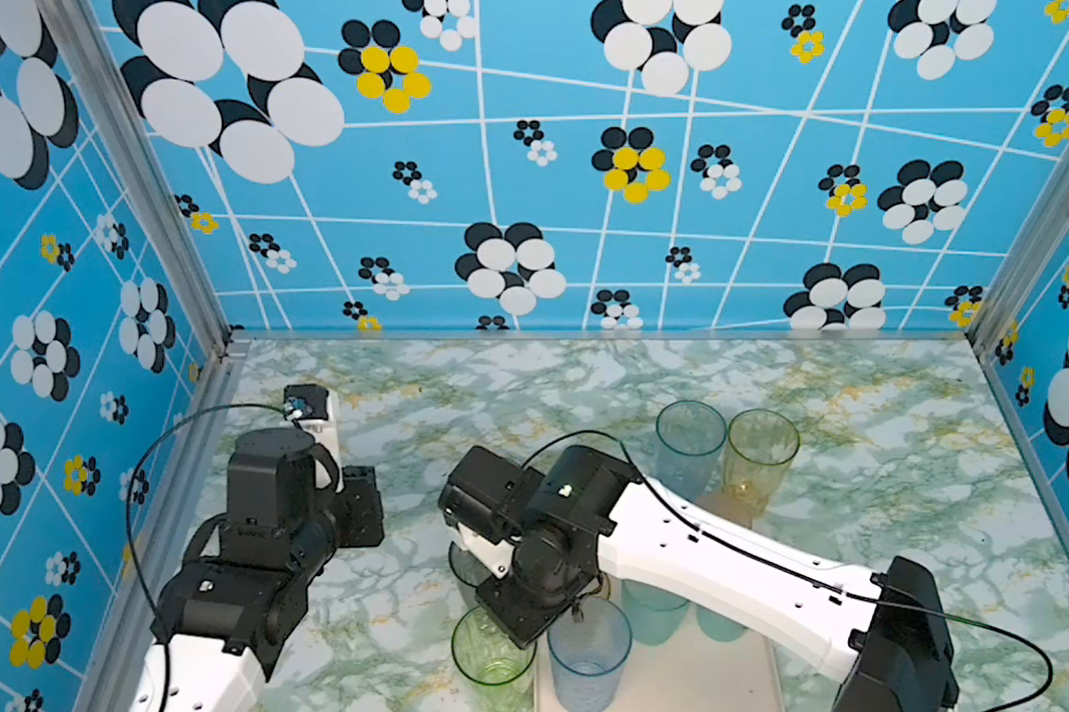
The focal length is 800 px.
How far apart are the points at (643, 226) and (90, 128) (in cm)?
70.1
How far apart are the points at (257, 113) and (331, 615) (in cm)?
62.2
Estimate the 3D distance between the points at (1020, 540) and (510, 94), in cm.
84.2
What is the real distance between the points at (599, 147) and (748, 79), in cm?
19.7
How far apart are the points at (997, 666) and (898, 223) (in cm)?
59.0
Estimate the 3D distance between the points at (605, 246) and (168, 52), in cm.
59.7
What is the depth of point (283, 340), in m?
1.243
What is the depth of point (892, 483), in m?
1.063
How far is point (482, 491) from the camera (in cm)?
62.2
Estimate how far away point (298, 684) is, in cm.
89.3
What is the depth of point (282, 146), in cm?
102.5
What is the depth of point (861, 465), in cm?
108.1
